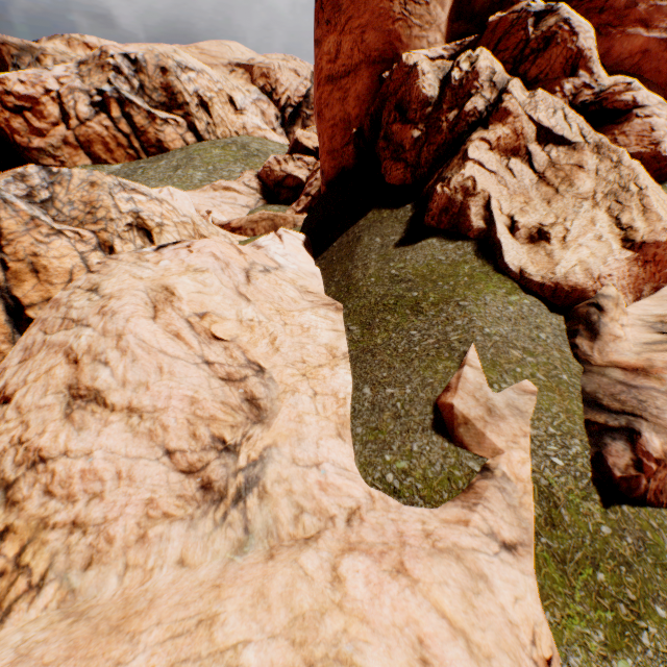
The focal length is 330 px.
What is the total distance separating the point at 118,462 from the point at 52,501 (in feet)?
1.69

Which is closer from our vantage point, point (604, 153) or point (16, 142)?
point (604, 153)

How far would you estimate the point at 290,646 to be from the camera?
6.02 ft

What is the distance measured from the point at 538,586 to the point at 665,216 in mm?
5566

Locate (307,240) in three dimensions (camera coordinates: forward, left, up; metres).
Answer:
(7.84, 0.60, 2.19)

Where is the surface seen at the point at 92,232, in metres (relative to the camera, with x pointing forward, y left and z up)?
(15.74, 11.39, 4.75)

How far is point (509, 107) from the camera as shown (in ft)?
19.3

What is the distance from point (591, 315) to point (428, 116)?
490 centimetres

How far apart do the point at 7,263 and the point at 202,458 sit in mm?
17312

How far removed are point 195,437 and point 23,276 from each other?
1666cm

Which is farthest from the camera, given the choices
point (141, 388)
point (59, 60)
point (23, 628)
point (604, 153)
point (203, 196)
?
point (59, 60)

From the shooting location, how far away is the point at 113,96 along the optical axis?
4569 cm

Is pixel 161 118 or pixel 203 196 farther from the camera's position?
pixel 161 118

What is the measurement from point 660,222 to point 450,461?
14.6 feet

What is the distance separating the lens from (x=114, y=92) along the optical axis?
45781 mm

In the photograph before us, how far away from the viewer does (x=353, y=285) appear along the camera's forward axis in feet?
18.1

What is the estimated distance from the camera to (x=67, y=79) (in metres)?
45.5

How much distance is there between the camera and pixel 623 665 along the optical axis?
7.50 feet

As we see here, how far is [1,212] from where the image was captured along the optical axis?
1428 centimetres

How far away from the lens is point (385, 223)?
6.39 metres

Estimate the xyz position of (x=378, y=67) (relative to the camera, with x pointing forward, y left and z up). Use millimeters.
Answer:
(8156, -1109, 6512)

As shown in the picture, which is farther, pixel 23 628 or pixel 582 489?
pixel 582 489

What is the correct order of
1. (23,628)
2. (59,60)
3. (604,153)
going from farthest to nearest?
(59,60), (604,153), (23,628)
